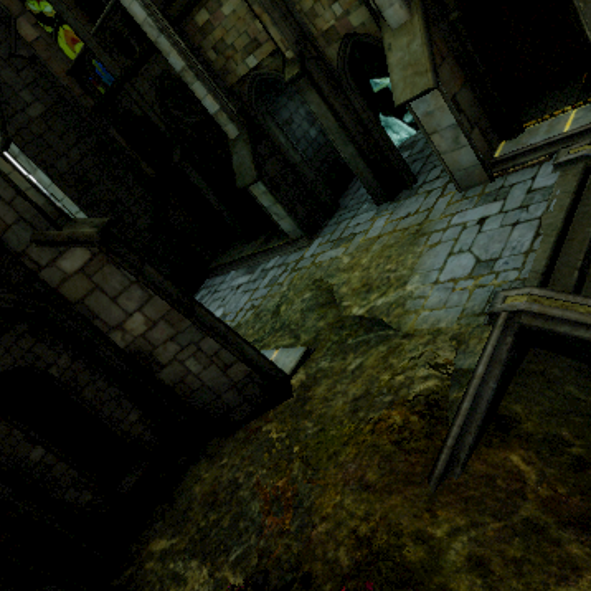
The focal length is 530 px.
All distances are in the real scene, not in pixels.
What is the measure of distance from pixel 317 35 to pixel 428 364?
8188 mm

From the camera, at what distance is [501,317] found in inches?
302

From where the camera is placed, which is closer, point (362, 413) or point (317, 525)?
point (317, 525)

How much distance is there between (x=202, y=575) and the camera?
7.16 m

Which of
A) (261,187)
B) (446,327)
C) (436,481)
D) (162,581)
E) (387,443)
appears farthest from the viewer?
(261,187)

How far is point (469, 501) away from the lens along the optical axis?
599 cm

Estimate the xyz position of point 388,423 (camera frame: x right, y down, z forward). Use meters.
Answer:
(1.32, 1.82, 7.27)

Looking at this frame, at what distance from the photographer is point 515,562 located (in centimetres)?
530

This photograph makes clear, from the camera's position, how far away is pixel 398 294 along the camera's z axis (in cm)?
1033

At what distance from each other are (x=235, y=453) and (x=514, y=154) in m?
8.04

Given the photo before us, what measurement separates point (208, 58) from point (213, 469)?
34.7ft

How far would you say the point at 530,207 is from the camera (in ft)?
31.6

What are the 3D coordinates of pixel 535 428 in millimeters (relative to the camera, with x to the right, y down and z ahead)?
(3113, 1739, 6668)

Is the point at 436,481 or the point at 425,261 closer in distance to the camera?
the point at 436,481

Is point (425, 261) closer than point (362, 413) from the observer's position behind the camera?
No

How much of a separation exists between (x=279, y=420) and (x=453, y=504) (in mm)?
3763

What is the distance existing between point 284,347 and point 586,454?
6.37 metres

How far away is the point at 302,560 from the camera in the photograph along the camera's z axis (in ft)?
20.4

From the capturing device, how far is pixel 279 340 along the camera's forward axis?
1187 cm

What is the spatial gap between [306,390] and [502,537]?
14.5ft

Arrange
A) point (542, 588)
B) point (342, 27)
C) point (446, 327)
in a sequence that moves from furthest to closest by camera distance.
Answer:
1. point (342, 27)
2. point (446, 327)
3. point (542, 588)

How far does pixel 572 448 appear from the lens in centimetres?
636

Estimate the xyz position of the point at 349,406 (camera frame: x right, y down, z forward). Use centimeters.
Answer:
(85, 177, 814)
